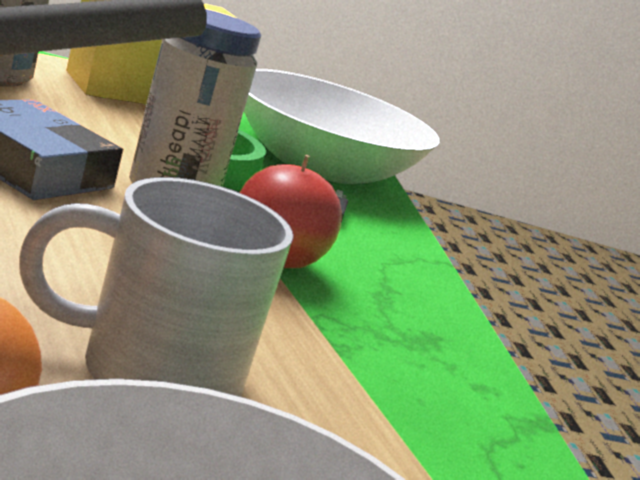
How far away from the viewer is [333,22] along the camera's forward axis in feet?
12.274

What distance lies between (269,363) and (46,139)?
0.218m

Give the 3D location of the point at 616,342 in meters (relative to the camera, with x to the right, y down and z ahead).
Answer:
(0.974, 0.337, 3.142)

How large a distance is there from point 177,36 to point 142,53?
0.305 m

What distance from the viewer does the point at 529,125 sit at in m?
3.945

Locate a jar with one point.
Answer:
[197, 102]

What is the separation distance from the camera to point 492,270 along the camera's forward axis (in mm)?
3420

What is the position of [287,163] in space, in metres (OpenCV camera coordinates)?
(-0.027, -0.063, 0.785)

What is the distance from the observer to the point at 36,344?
0.347 metres

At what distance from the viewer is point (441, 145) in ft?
12.982

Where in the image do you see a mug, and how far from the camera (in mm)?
(170, 282), 385 mm

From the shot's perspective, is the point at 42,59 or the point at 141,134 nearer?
the point at 141,134

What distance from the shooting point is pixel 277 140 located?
0.754 metres

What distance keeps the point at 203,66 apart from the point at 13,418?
1.071 feet

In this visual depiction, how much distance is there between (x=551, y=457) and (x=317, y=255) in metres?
0.180

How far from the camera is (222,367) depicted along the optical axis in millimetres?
407

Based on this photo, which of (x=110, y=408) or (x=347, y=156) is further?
(x=347, y=156)

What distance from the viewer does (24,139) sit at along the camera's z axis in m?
0.574
